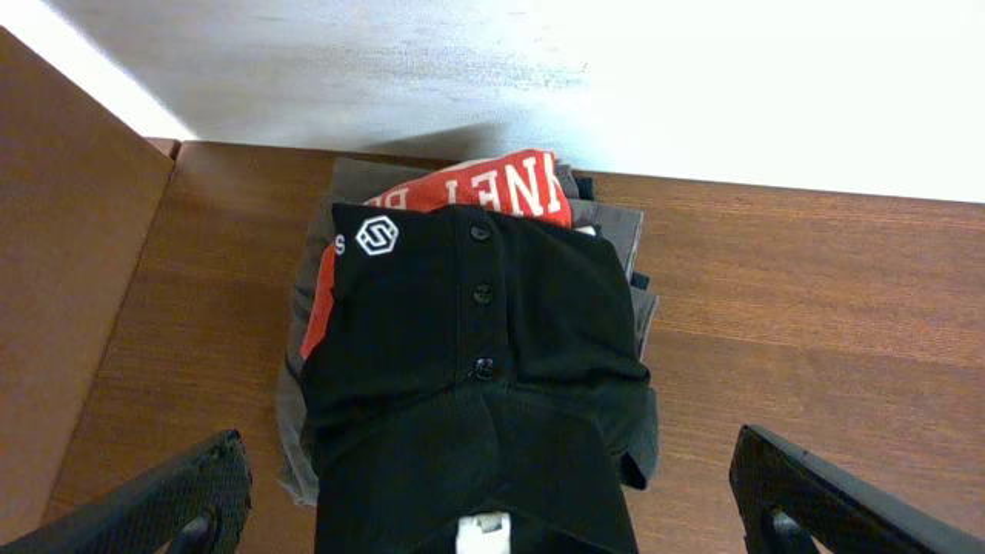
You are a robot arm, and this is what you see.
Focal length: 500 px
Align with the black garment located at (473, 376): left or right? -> Left
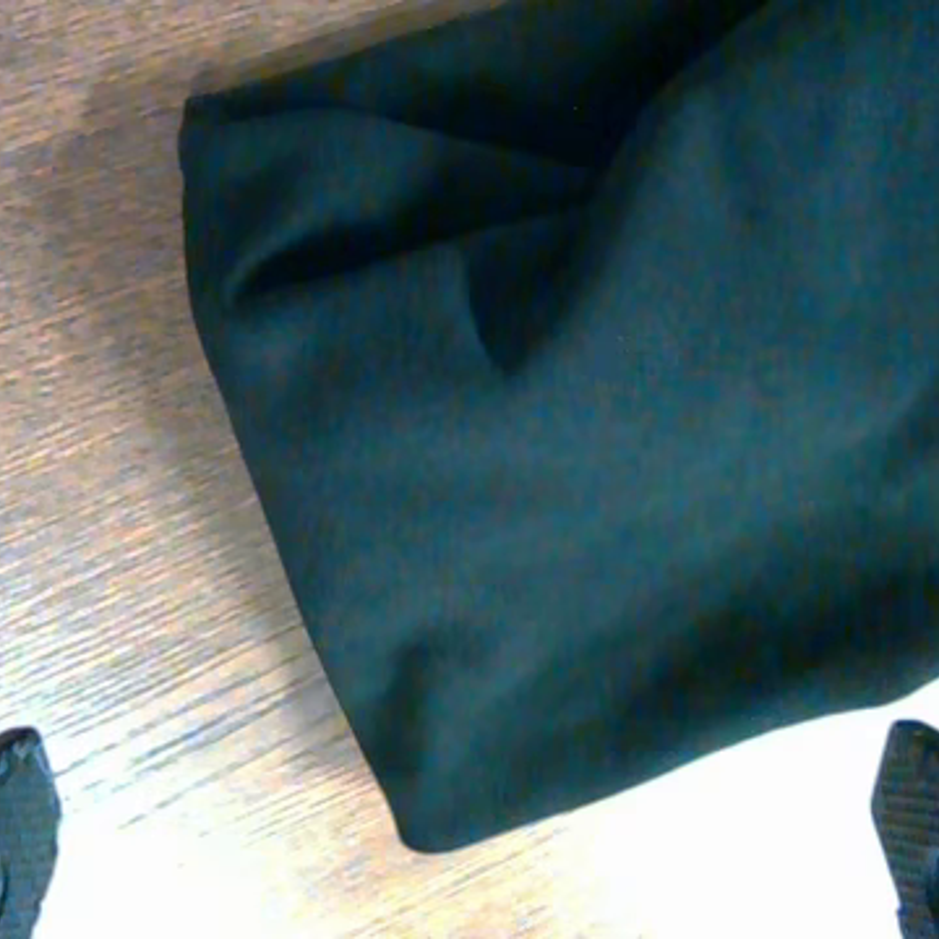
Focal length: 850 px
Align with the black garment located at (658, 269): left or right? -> Right
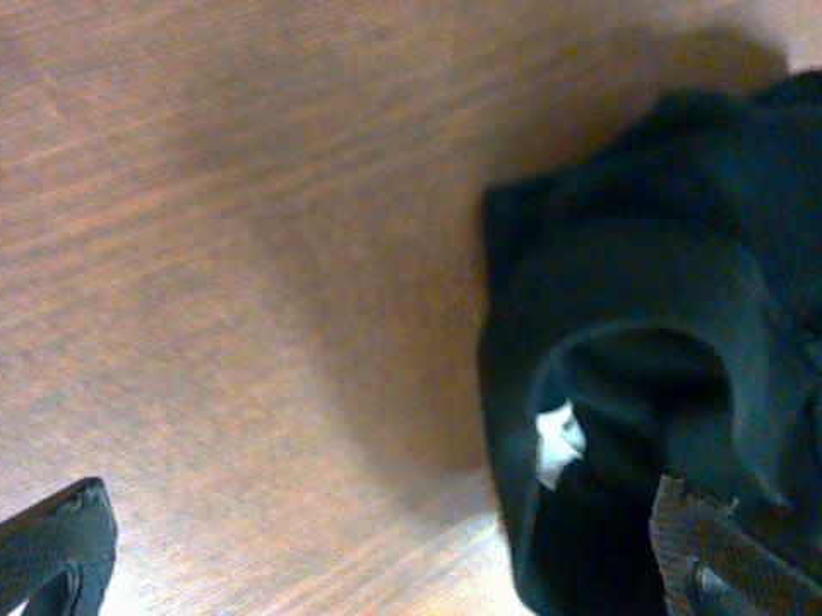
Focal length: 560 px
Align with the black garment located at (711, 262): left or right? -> Right
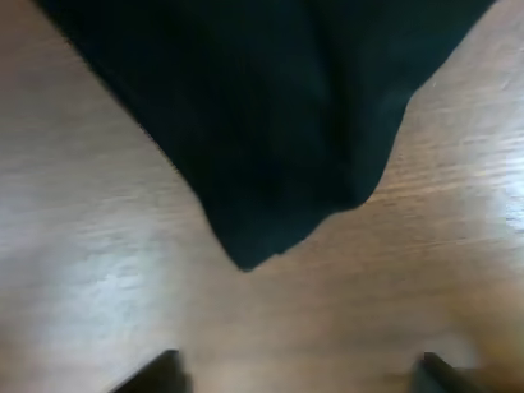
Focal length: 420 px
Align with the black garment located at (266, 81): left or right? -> Left
